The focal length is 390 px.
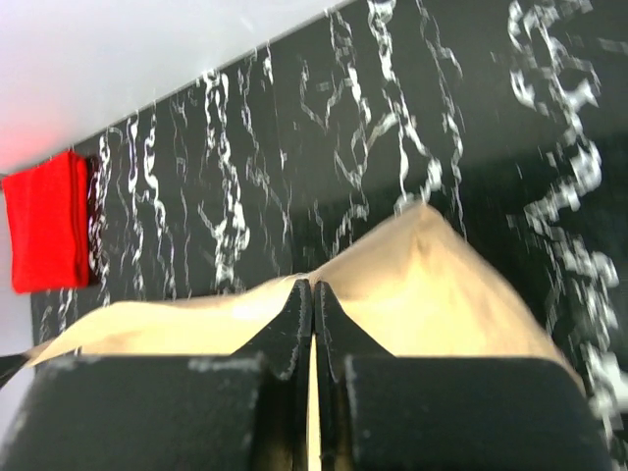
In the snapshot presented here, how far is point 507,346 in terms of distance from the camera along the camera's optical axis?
28.7 cm

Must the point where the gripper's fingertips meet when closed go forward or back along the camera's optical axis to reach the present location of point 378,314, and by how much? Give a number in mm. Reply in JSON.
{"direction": "forward", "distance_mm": 184}

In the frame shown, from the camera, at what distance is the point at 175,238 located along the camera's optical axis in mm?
492

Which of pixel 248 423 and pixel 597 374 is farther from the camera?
pixel 597 374

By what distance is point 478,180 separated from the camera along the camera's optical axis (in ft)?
1.002

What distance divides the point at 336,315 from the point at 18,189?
30.91 inches

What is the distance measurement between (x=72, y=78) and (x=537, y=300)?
523mm

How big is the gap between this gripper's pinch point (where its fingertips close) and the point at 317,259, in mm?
233

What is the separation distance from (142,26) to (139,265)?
0.986ft

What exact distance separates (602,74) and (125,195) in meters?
0.557

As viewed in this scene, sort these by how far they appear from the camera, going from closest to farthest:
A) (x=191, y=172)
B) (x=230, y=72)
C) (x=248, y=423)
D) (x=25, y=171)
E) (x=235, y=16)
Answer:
(x=248, y=423) → (x=235, y=16) → (x=230, y=72) → (x=191, y=172) → (x=25, y=171)

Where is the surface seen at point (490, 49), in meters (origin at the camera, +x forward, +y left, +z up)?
(0.301, -0.136, 0.151)

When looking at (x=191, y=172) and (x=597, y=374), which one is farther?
(x=191, y=172)

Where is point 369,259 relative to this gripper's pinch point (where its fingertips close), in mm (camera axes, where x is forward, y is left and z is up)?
(190, -47, 2)

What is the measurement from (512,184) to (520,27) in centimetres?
12.0

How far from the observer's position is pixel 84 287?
59.9 cm

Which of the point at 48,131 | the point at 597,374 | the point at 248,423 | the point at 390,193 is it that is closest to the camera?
the point at 248,423

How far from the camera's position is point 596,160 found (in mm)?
265

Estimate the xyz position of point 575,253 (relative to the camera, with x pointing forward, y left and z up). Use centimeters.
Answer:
(27.1, -18.4, -1.0)

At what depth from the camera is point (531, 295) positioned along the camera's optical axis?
0.285m

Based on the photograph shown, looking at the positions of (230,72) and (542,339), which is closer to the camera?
(542,339)

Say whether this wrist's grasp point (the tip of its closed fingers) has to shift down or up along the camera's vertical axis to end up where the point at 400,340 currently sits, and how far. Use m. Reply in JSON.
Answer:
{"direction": "down", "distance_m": 0.066}

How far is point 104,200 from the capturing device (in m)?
0.576

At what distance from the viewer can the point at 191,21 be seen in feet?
1.208

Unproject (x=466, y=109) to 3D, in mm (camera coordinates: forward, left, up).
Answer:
(310, -121, 106)

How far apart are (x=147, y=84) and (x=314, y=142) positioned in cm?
24.2

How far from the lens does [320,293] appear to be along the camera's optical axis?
0.125 m
